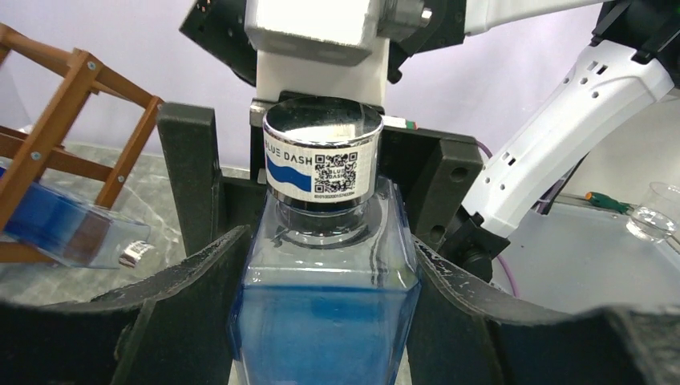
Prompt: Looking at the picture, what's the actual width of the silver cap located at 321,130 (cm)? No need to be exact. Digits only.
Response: 3

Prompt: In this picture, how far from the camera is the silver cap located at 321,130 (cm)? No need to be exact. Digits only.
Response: 10

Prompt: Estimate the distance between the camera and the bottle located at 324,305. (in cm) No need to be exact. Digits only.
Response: 11

